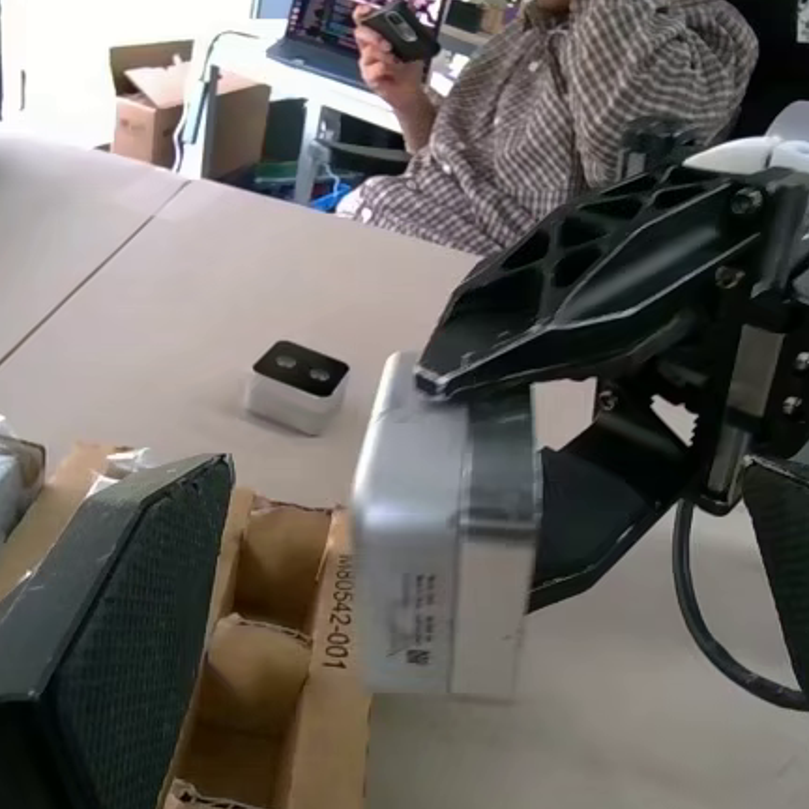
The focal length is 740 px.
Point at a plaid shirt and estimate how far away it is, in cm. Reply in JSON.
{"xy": [530, 128], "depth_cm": 88.8}
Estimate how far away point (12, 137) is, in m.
0.539
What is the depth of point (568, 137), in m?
0.868
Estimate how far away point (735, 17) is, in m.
0.829
